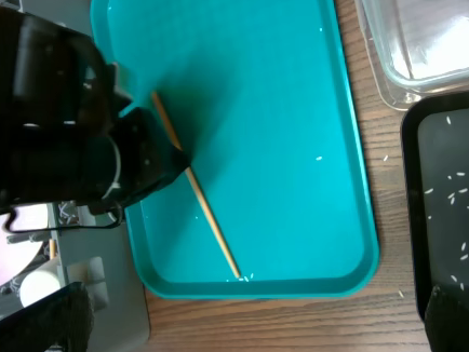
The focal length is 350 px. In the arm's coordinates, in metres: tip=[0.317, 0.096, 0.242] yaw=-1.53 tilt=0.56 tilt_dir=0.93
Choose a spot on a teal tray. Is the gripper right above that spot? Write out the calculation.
Teal tray: pixel (228, 45)
Going straight down, the gripper lands at: (378, 192)
Offset right in the picture ≈ -0.156 m
Offset up in the picture ≈ 0.145 m
Picture right, in the arm's axes = (cos(yaw), sin(yaw)) = (cos(-1.53), sin(-1.53)) = (0.041, -0.999)
Picture up, in the arm's axes = (-sin(yaw), cos(yaw)) = (0.999, 0.041)
Move = offset right × picture right + offset up × picture up = -0.156 × (0.041, -0.999) + 0.145 × (0.999, 0.041) = (0.138, 0.162) m
Goal = tip + move = (0.317, 0.096) + (0.138, 0.162) = (0.455, 0.258) m
Length of the move = √(0.138² + 0.162²) = 0.213 m
Lined up (within 0.02 m)? 0.213 ≥ 0.02, so no
